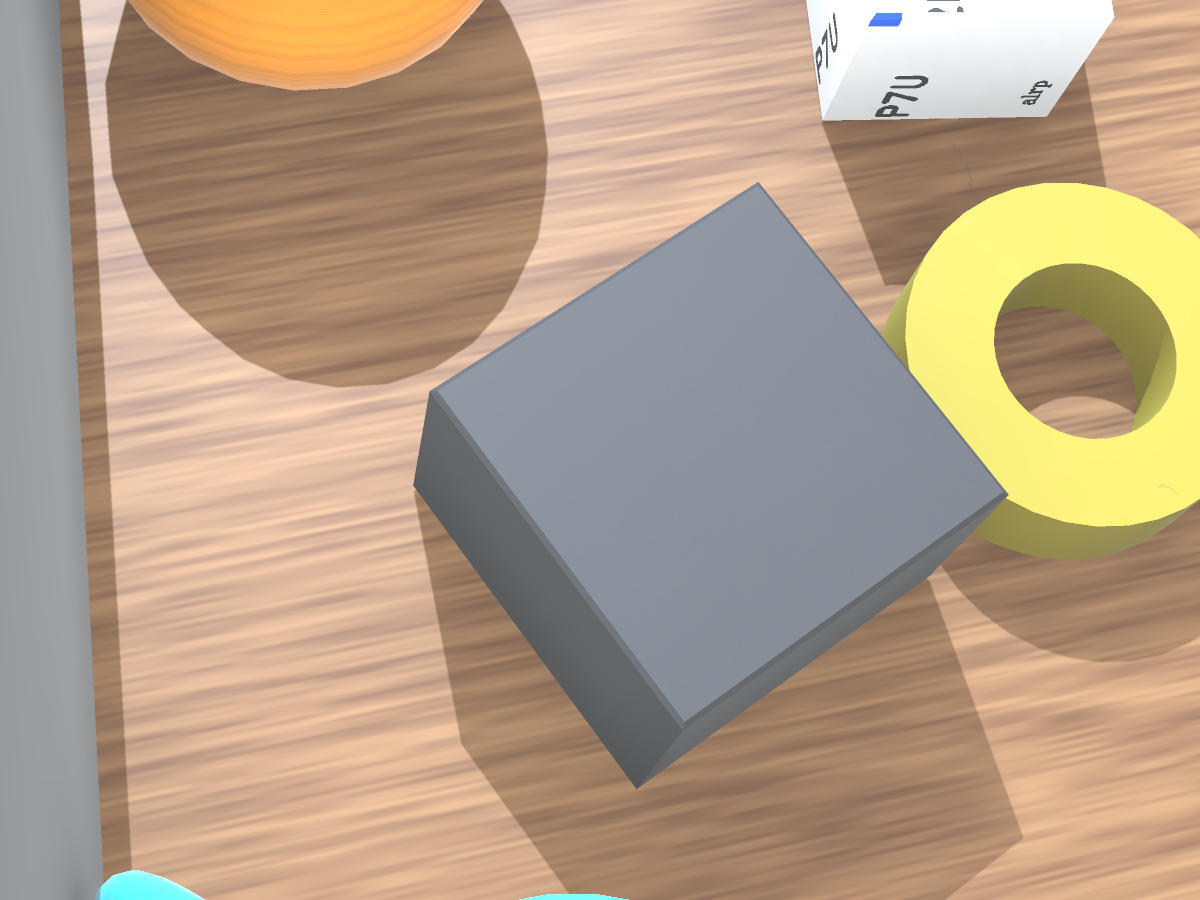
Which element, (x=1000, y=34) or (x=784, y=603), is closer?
(x=784, y=603)

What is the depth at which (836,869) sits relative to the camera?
14.18 inches

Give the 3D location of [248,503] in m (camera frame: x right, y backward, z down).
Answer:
(-0.058, -0.367, 0.009)

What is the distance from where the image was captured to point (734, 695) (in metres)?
0.32

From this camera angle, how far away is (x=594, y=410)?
332mm

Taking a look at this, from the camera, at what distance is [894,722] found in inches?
14.55

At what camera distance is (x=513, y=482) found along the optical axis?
1.070 feet

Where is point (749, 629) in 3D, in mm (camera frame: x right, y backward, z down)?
(22, -324, 26)

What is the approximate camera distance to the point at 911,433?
33.7 cm

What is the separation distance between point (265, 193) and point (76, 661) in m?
0.10

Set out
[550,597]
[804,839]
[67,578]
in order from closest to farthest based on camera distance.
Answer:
[67,578]
[550,597]
[804,839]

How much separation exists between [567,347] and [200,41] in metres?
0.08

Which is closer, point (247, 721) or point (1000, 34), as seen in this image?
point (247, 721)

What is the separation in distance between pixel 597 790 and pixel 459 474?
5.8 centimetres

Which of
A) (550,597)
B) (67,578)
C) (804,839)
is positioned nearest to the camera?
(67,578)

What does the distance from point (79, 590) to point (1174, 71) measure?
224mm

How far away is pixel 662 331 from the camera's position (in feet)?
1.11

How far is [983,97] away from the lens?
40.2 centimetres

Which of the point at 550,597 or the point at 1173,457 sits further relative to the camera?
the point at 1173,457

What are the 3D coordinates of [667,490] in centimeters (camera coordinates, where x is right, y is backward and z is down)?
(1.0, -32.9, 0.6)

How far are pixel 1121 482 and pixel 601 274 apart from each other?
0.314 feet

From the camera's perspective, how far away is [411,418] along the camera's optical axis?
0.38 meters

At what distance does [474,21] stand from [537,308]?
5.7 cm
